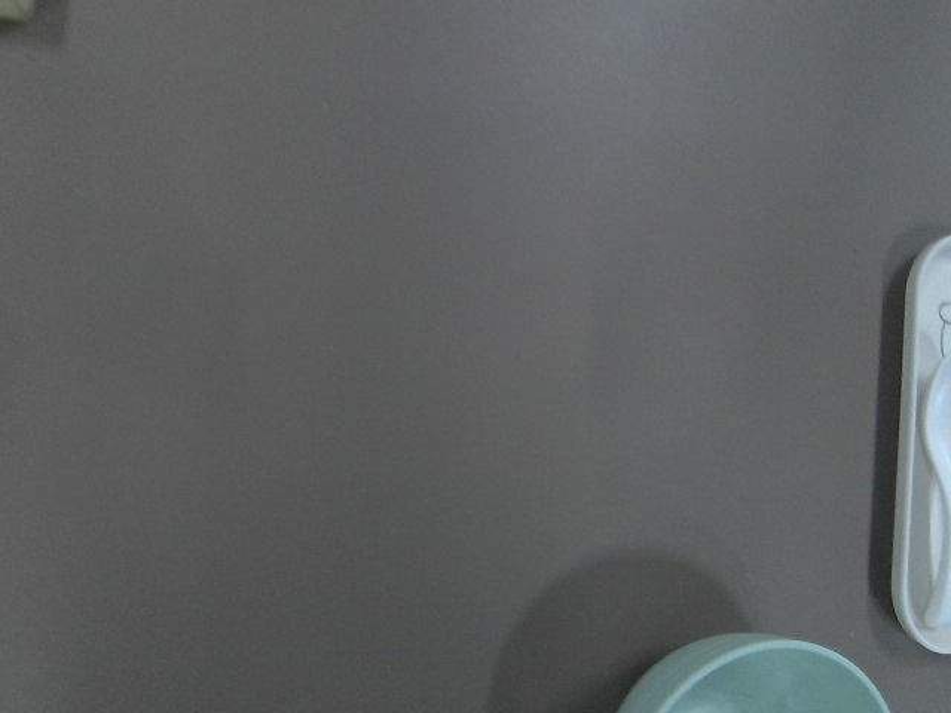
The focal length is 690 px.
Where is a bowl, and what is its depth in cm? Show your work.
Position in the image: (731, 672)
Opposite edges: (647, 673), (862, 673)
Size in pixels = 862 - 647 = 215 px
True size ~ 9.0 cm
Distance = focal length * true size / size in pixels = 690 * 9.0 / 215 = 28.9 cm
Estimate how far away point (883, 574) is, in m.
0.358
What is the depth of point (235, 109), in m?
0.283
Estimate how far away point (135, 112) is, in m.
0.273
